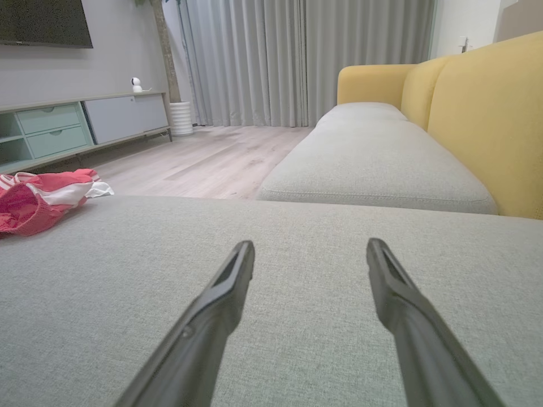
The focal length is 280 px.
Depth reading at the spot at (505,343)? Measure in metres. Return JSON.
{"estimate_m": 0.18}

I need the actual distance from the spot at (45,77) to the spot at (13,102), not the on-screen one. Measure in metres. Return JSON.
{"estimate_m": 0.33}

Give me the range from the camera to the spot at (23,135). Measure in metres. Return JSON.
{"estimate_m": 1.86}

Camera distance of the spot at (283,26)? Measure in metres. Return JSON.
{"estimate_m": 3.42}

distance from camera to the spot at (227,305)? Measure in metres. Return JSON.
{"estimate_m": 0.08}

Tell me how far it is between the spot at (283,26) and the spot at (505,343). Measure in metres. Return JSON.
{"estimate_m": 3.91}

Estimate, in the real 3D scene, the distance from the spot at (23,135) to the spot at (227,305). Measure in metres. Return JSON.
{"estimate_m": 2.36}

